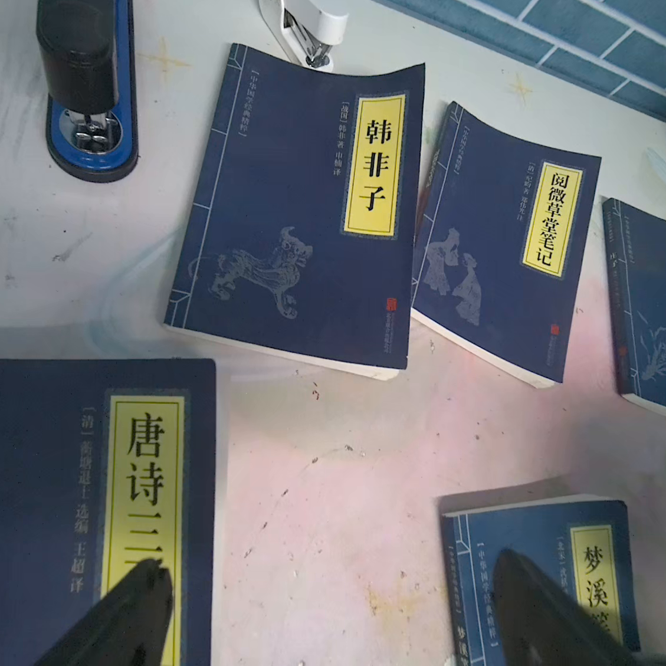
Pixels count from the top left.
Between the white stapler located at [302, 10] and the larger book located at [291, 284], how far is it?
a. 16.7 cm
b. 28.5 cm
c. 9.8 cm
d. 48.6 cm
a
Can I get the width of the larger book located at [291, 284]?
a. 12.6 cm
b. 5.8 cm
c. 2.7 cm
a
what length is the larger book located at [291, 284]
a. 8.9 cm
b. 18.1 cm
b
Need depth of the white stapler from the camera.
a. 5.1 cm
b. 8.6 cm
c. 24.9 cm
d. 14.6 cm
c
Which lies at a shorter distance from the camera: the cover located at [503, 227] or the larger book located at [291, 284]?
a. the cover
b. the larger book
b
